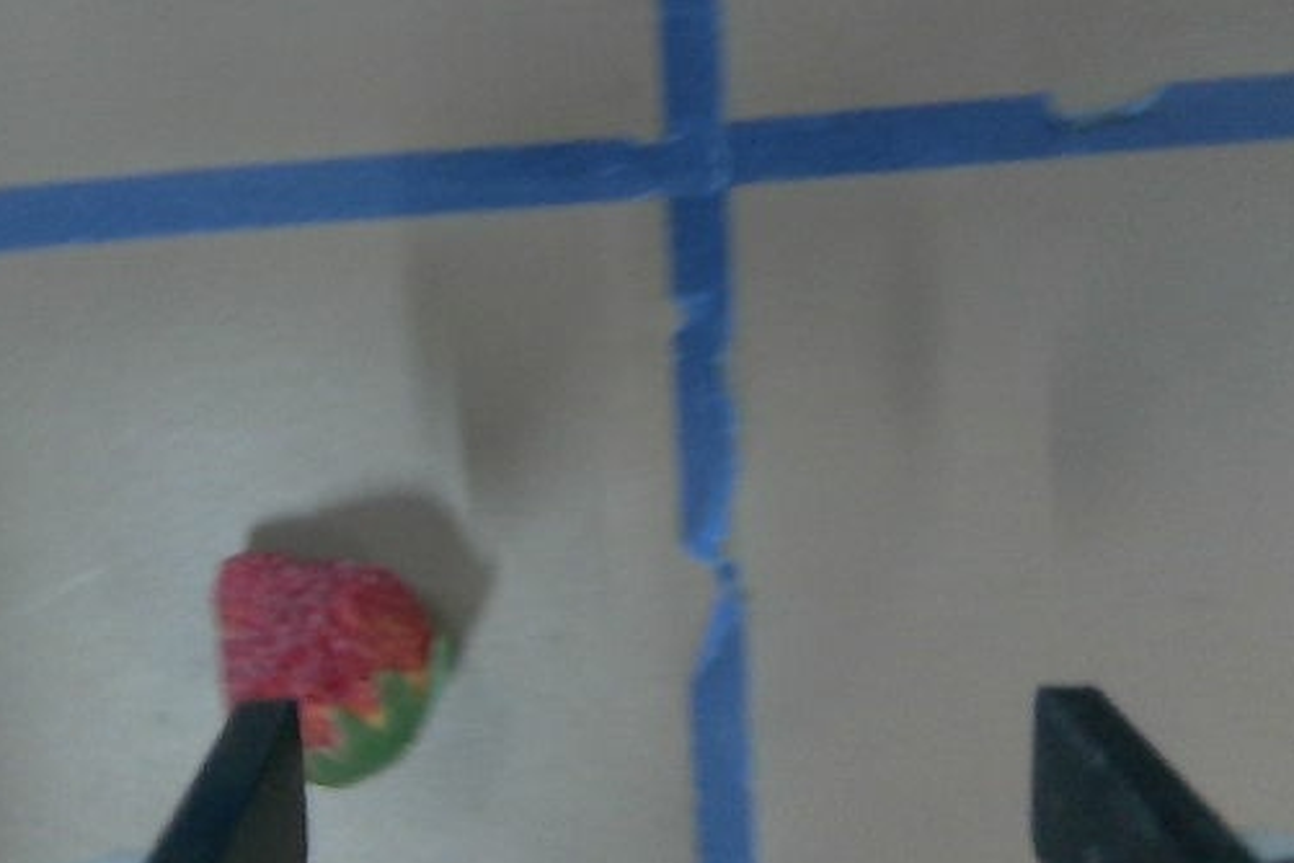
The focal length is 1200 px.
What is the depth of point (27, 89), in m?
0.19
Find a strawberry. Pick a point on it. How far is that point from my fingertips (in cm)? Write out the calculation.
Where the fingertips would meet: at (660, 720), depth ≈ 16.0 cm
Strawberry: at (334, 634), depth ≈ 16.8 cm
Forward = object depth - fingertip depth = 16.8 - 16.0 = 0.8 cm
Right of the fingertips ≈ -4.5 cm
Down from the fingertips ≈ -0.9 cm
Distance = sqrt(forward^2 + right^2 + down^2) = sqrt(0.8^2 + (-4.5)^2 + (-0.9)^2) = 4.7 cm
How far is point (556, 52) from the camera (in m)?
0.18
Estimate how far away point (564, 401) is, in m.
0.19
